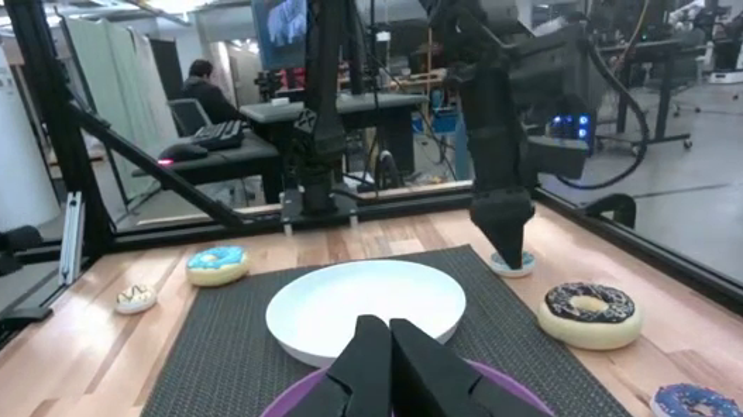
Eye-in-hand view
To be in line with the blue sprinkled donut @ [688, 406], the fingertips should slide 21.4 centimetres to the right.
The distance between the lens and the blue sprinkled donut @ [688, 406] is 29.8 centimetres.
The gripper, to aim squarely at the blue sprinkled donut @ [688, 406], must move in the image down.
